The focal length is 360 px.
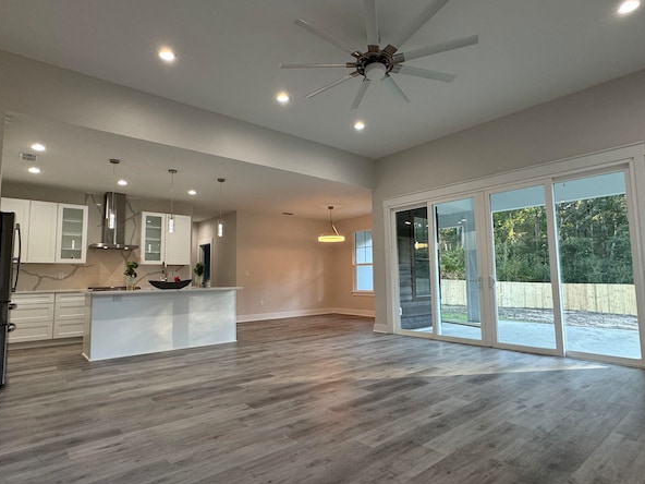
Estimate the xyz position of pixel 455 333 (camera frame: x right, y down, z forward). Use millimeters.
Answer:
(2103, 1433, 5637)

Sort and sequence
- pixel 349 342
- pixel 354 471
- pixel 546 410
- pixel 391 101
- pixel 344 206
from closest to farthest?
pixel 354 471 < pixel 546 410 < pixel 391 101 < pixel 349 342 < pixel 344 206

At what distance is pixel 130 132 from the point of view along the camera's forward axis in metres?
4.18

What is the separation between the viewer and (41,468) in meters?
2.00

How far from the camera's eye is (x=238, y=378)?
12.2ft

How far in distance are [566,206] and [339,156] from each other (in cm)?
349

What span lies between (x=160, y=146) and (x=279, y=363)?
10.0 ft

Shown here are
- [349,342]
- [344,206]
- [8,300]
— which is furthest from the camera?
[344,206]

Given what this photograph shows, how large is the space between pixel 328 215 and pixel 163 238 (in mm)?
4262

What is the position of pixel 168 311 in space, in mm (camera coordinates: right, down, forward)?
(-2281, 1024, 5309)

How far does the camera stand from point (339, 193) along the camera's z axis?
7220 mm

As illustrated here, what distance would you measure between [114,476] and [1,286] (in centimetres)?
277

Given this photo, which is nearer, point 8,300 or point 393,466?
point 393,466

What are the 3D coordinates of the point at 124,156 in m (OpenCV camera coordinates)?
(-2.66, -1.15, 4.84)

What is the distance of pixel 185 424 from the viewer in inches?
102

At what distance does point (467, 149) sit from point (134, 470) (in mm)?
5543

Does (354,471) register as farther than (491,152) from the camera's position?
No

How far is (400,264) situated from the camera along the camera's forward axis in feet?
21.6

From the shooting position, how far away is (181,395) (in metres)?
3.24

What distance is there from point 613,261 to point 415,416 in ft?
10.9

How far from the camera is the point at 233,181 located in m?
6.19

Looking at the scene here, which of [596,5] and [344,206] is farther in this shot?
[344,206]

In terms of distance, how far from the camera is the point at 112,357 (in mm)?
4769
